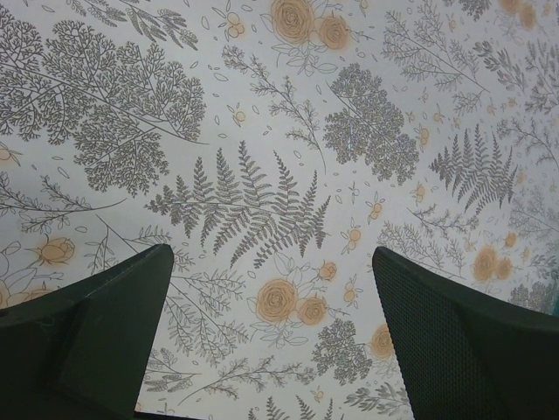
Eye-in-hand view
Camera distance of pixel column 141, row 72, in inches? About 9.2 in
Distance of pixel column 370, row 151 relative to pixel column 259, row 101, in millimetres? About 121 mm
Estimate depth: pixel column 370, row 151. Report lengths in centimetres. About 32.7 cm
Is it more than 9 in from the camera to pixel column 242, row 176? Yes
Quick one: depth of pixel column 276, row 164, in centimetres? About 28.7 cm
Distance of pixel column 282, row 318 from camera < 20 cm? No
